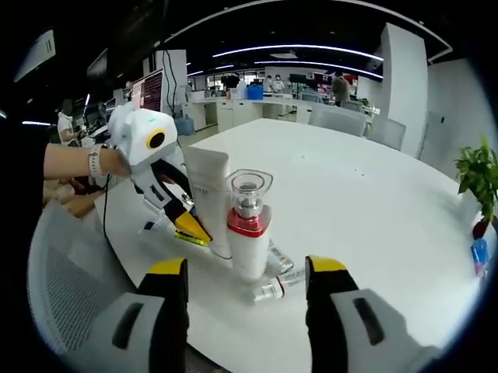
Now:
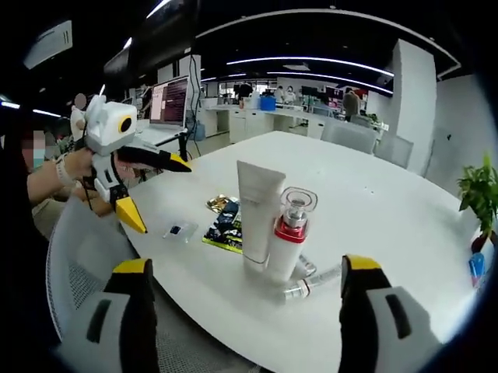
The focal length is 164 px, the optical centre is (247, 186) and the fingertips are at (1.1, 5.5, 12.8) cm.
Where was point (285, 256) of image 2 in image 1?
[245, 251]
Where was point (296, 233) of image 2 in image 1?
[251, 225]
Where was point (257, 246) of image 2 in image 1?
[218, 241]
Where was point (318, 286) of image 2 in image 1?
[294, 284]
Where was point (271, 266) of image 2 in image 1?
[236, 262]
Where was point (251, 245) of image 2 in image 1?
[213, 240]
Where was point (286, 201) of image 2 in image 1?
[232, 187]
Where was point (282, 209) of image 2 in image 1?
[231, 197]
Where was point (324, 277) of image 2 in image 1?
[301, 274]
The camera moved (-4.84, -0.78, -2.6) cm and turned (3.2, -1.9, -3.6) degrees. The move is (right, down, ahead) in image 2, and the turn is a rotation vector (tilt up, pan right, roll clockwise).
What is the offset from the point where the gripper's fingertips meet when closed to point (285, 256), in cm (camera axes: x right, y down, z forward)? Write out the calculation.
In image 1: (245, 251)
Lens distortion: too large to triangulate
Estimated depth ≈ 18.5 cm
Right of the camera ≈ 4.7 cm
Down from the camera ≈ 8.6 cm
Offset = (right, down, depth) - fingertips = (4.7, 8.6, 18.5) - (1.1, 5.5, 12.8) = (3.6, 3.1, 5.7) cm
Between the fingers? no
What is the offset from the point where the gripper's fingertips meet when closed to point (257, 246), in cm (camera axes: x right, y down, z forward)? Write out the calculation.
In image 1: (218, 241)
Lens distortion: small
Corrected for the turn = (218, 241) rotated by (-3.2, 1.9, 3.6) degrees = (219, 249)
Parallax in x = 219 - 257 = -38 px
Pixels from centre = 219 - 247 = -28 px
Depth = (focal length * move right - pixels from centre * move ahead) / parallax = (164 * (-4.84) - (-28) * (-2.6)) / (-38) = (-793.76 - 72.8) / (-38) = -866.56 / (-38) = 22.8 cm
Right of the camera ≈ 1.4 cm
Down from the camera ≈ 8.9 cm
Offset = (right, down, depth) - fingertips = (1.4, 8.9, 22.8) - (1.1, 5.5, 12.8) = (0.3, 3.4, 10.0) cm
Between the fingers? no
